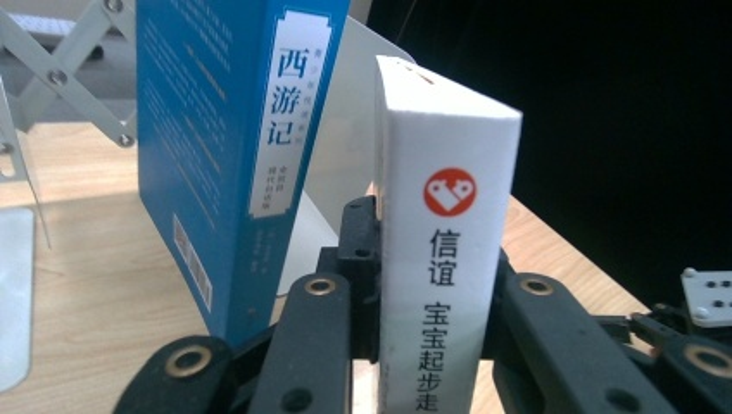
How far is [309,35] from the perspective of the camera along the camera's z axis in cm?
12.1

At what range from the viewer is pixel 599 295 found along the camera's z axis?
407 mm

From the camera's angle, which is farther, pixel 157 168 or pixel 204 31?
pixel 157 168

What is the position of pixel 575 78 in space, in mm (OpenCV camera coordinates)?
(543, -331, 960)

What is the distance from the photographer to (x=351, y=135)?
30.4 cm

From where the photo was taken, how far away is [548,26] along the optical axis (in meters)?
1.053

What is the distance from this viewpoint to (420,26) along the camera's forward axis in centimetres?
135.8

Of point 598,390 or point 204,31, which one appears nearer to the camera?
point 598,390

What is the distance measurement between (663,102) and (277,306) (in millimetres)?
878

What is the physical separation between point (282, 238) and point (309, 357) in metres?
0.128

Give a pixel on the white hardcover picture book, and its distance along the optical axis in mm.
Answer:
(444,259), 66 mm

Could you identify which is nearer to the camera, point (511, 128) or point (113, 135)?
point (511, 128)

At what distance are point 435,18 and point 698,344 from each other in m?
1.484

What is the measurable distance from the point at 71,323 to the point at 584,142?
102.8 cm

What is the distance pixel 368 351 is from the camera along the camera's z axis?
8.3 centimetres

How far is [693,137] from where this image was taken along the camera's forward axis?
704 millimetres

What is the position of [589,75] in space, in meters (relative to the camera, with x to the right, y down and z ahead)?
(0.557, -0.327, 0.923)

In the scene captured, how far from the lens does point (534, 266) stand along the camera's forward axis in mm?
411
